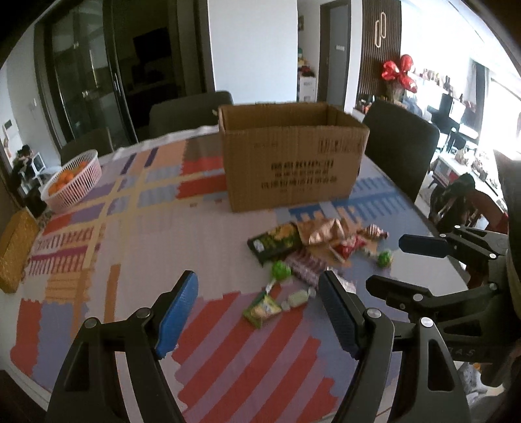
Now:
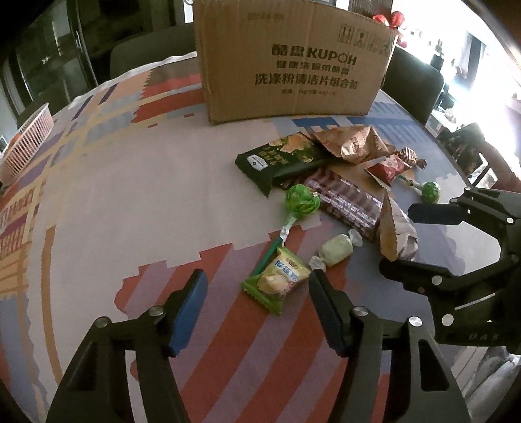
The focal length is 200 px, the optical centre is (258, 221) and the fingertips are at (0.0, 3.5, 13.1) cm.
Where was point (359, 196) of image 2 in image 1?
[319, 267]
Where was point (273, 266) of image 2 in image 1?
[259, 304]
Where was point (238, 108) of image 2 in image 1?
[251, 203]
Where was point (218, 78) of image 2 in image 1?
[236, 185]
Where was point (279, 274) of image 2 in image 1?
[262, 309]
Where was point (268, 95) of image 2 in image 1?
[271, 194]
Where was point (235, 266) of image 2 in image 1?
[241, 303]
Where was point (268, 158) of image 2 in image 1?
[265, 243]
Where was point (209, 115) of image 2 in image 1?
[231, 205]
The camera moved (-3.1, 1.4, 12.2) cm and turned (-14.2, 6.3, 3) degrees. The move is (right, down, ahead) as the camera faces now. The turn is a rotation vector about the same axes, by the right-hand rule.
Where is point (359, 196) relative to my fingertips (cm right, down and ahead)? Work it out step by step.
Same point in image 1: (319, 267)
Lens distortion: too large to triangulate
Estimated depth ≈ 15.8 cm
Right of the camera ≈ 8.9 cm
Down from the camera ≈ -2.2 cm
From the fingertips = (right, down, depth) − fingertips = (8.9, -2.2, 15.8) − (0.0, 3.5, 13.1) = (8.9, -5.7, 2.7) cm
Between the fingers? no
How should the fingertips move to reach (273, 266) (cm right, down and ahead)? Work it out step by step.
Same point in image 1: (259, 304)
Lens distortion: small
Without the rotation = (259, 304) rotated by (14.2, -6.3, -3) degrees = (240, 251)
Shift in x = 240 − 273 = -33 px
Pixels from centre = 240 − 258 = -18 px
Depth = (focal length × move right − pixels from centre × move ahead) / shift = (200 × (-3.1) − (-18) × 12.2) / (-33) = (-620 − (-219.6)) / (-33) = -400.4 / (-33) = 12.1 cm
Right of the camera = (x − centre x) × depth / focal length = (273 − 258) × 12.1 / 200 = 0.9 cm
Down from the camera = (y − centre y) × depth / focal length = (266 − 221) × 12.1 / 200 = 2.7 cm
From the fingertips = (right, down, depth) − fingertips = (0.9, 2.7, 12.1) − (0.0, 3.5, 13.1) = (0.9, -0.8, -1.0) cm
Between the fingers? yes
